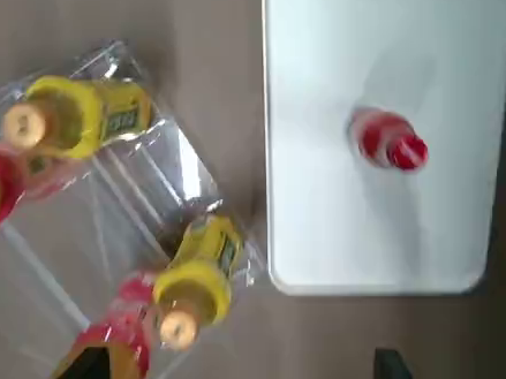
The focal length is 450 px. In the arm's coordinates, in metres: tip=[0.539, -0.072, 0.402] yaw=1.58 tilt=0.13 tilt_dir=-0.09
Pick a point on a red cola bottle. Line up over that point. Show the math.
Red cola bottle: at (390, 143)
Spot straight below the gripper: (270, 170)
Offset right in the image ≈ 0.101 m
Offset up in the image ≈ 0.048 m
Image right, in the arm's axes = (cos(yaw), sin(yaw)) = (cos(1.58), sin(1.58)) = (-0.009, 1.000)
Image up, in the arm's axes = (-sin(yaw), cos(yaw)) = (-1.000, -0.009)
Move = offset right × image right + offset up × image up = 0.101 × (-0.009, 1.000) + 0.048 × (-1.000, -0.009) = (-0.049, 0.101) m
Goal = tip + move = (0.539, -0.072) + (-0.049, 0.101) = (0.490, 0.029) m
Length of the move = √((-0.049)² + 0.101²) = 0.112 m
Lined up before the move (within 0.02 m)? 0.112 ≥ 0.02, so no
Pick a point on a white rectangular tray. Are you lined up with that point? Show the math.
White rectangular tray: at (383, 245)
Spot straight below the gripper: (270, 170)
Offset right in the image ≈ 0.140 m
Offset up in the image ≈ -0.097 m
Image right, in the arm's axes = (cos(yaw), sin(yaw)) = (cos(1.58), sin(1.58)) = (-0.009, 1.000)
Image up, in the arm's axes = (-sin(yaw), cos(yaw)) = (-1.000, -0.009)
Move = offset right × image right + offset up × image up = 0.140 × (-0.009, 1.000) + (-0.097) × (-1.000, -0.009) = (0.096, 0.141) m
Goal = tip + move = (0.539, -0.072) + (0.096, 0.141) = (0.635, 0.069) m
Length of the move = √(0.096² + 0.141²) = 0.171 m
Lined up (within 0.02 m)? 0.171 ≥ 0.02, so no
